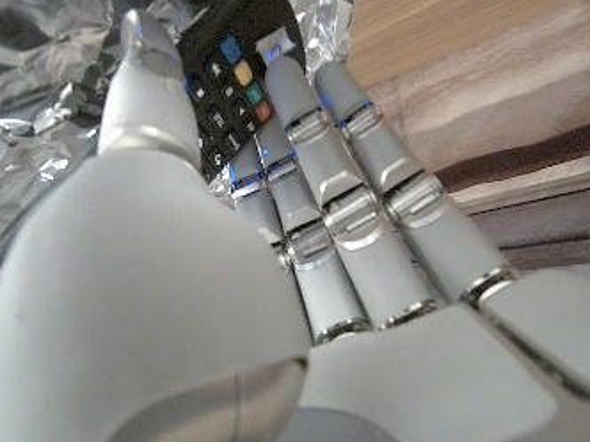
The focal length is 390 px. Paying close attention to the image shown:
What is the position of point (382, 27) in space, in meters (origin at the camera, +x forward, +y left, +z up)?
(0.445, -0.096, 0.195)

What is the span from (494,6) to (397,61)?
0.134 m

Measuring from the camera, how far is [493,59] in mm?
531

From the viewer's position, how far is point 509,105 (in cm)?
52.2

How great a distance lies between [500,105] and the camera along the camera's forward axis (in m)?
0.528

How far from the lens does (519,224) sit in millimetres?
509

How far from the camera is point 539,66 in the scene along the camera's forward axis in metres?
0.499

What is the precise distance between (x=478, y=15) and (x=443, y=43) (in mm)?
63

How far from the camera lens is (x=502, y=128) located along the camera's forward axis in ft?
1.731

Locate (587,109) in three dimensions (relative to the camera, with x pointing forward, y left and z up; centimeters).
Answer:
(46.7, -32.9, 11.5)

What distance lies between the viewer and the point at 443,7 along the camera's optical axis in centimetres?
42.5

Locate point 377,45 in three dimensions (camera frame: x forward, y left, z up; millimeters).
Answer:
(487, -98, 194)

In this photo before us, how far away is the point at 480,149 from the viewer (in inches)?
21.50

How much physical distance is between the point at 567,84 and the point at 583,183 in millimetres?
109

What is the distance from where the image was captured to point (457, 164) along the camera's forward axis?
0.566m
